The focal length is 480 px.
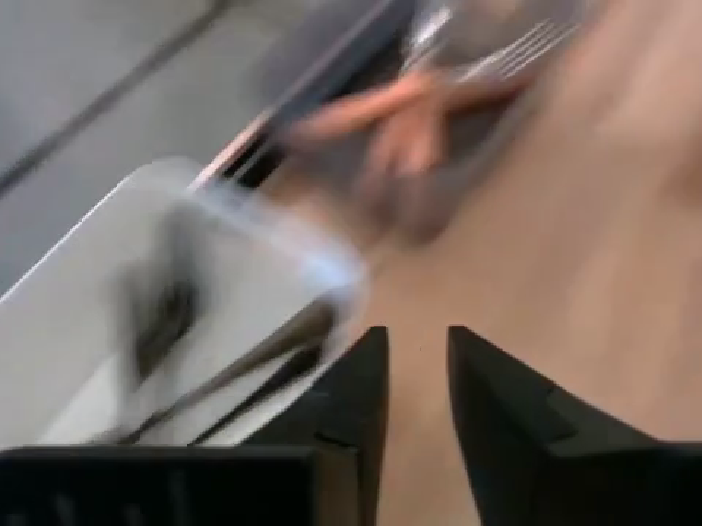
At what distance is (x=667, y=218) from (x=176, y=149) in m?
1.436

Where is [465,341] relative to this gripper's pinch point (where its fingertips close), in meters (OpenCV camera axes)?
(0.007, -0.004, -0.015)

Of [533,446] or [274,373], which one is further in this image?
[274,373]

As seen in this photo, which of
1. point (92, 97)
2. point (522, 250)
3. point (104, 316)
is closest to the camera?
point (104, 316)

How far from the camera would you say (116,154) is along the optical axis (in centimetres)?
149.9

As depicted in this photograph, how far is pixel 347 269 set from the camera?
0.292 m

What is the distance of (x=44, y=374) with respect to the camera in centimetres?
23.8

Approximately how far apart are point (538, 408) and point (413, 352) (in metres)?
0.202

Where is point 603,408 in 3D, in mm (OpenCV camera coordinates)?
(133, 77, 240)

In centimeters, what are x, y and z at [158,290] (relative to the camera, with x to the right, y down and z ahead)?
(-10.8, 1.5, 27.2)

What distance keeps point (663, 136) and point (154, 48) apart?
1.800m

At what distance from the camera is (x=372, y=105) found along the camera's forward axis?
1.029ft

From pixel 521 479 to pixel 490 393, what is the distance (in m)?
0.014

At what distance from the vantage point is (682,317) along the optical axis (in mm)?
256

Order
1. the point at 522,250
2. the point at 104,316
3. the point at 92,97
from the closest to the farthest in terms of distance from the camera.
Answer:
the point at 104,316, the point at 522,250, the point at 92,97

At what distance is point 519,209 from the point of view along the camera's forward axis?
29.9 centimetres

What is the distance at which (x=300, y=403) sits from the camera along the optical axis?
0.225 ft

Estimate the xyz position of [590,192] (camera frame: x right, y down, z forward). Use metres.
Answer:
(0.156, -0.046, 0.299)

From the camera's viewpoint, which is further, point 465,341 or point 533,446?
point 465,341

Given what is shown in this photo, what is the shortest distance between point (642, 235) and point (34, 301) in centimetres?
33.0

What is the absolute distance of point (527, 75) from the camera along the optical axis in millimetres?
311

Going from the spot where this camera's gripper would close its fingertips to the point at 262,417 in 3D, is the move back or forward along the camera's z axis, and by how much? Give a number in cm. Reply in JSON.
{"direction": "forward", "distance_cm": 14.7}

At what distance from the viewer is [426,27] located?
13.53 inches

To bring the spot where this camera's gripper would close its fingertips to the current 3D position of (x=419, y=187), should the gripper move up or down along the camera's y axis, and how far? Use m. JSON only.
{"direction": "up", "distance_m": 0.065}

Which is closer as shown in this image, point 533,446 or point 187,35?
point 533,446

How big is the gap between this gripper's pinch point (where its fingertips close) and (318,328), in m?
0.169

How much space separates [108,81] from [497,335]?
1785mm
